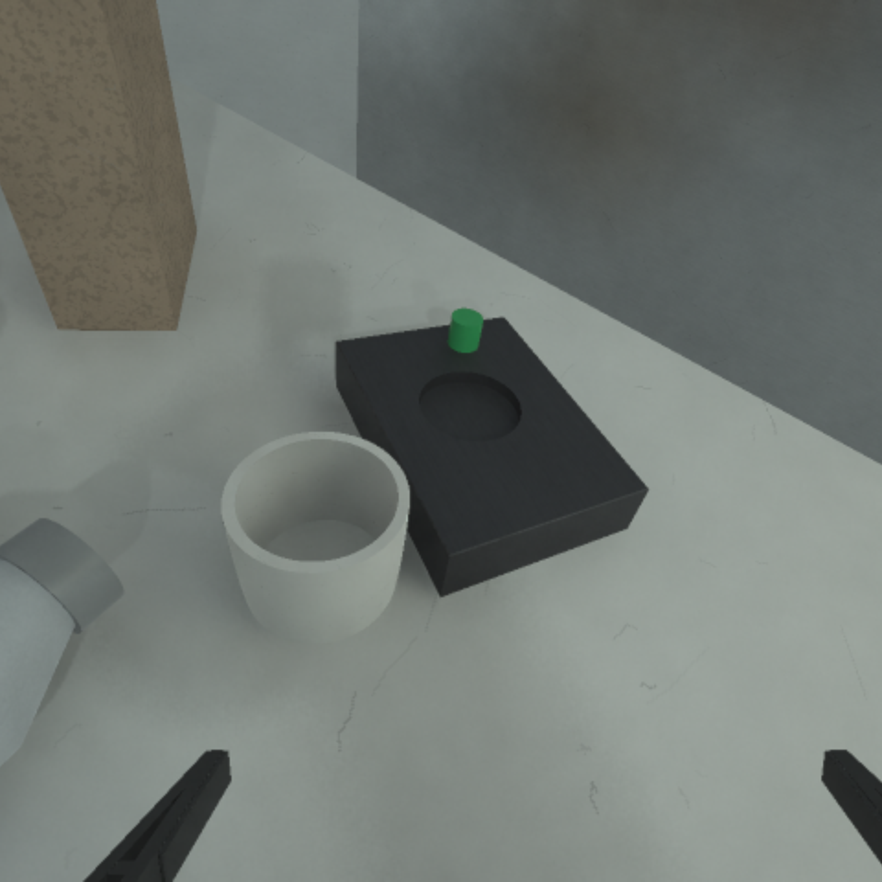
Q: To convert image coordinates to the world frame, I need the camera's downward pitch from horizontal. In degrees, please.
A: 45
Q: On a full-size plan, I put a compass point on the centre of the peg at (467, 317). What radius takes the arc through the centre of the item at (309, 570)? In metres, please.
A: 0.12
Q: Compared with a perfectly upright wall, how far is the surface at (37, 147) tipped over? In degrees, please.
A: 0
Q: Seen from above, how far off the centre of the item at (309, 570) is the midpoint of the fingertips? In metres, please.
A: 0.09
